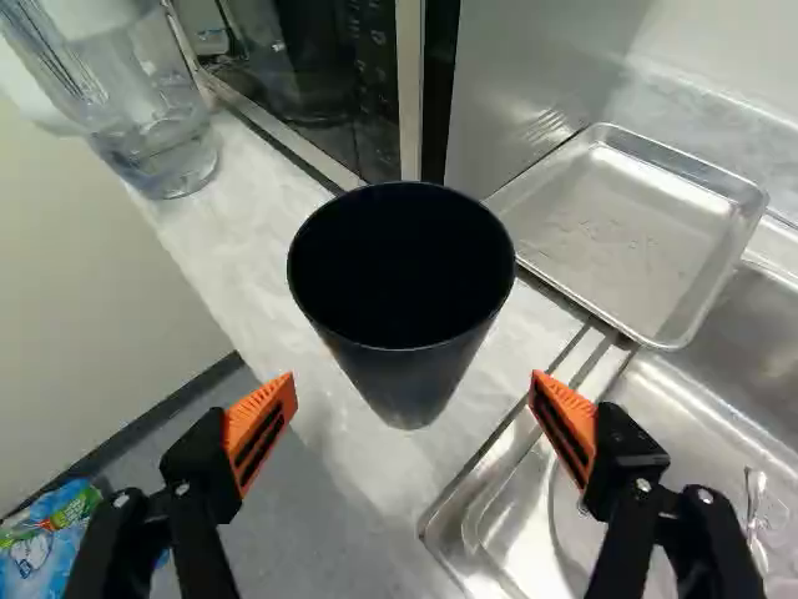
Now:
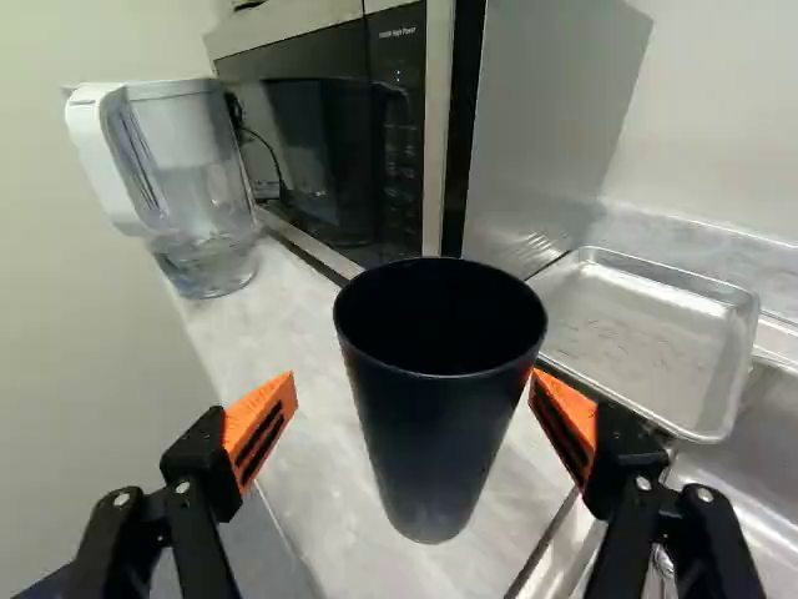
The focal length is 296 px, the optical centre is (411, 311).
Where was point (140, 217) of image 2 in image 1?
[64, 114]
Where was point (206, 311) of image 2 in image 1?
[174, 214]
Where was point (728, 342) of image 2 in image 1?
[721, 244]
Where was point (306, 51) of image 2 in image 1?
out of view
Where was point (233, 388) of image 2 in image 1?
[220, 300]
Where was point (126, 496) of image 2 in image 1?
on the gripper
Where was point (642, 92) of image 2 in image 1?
out of view
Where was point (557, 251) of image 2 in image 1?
[570, 129]
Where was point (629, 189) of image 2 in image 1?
[664, 45]
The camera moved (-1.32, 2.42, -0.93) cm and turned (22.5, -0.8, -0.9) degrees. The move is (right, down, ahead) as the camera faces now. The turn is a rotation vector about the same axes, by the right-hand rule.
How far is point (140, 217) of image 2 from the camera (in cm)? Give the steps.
Match in image 1: (64, 114)
Lens distortion: too large to triangulate
Depth by eye ≈ 28.7 cm
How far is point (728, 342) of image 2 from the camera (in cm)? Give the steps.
Match in image 1: (721, 244)
Lens distortion: too large to triangulate
Depth by eye ≈ 33.2 cm
